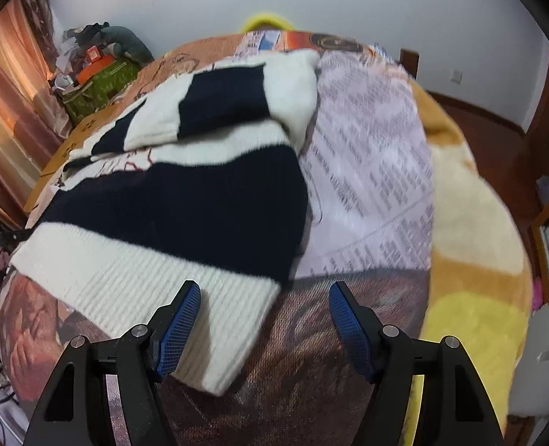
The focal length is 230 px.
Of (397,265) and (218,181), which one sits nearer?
(397,265)

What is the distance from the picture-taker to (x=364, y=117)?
17.5 cm

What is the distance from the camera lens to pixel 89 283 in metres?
0.12

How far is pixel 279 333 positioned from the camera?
4.43 inches

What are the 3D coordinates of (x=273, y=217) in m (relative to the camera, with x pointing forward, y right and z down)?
(0.139, -0.001, -0.004)

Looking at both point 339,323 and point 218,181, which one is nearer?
point 339,323

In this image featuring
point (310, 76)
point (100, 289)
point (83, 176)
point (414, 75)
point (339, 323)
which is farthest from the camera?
point (414, 75)

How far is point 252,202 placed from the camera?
5.59 inches

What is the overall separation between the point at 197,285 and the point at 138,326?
0.04 meters

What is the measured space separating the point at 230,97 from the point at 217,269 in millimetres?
153

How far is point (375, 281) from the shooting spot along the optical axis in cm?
12.5

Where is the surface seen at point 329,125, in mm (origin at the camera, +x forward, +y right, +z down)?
(174, 46, -81)

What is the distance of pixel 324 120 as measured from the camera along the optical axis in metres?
0.18

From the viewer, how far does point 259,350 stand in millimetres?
108

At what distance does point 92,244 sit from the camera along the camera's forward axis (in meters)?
0.14

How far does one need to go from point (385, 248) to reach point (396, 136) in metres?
0.09

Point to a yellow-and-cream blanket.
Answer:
(469,243)

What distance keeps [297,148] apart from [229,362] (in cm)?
15.2
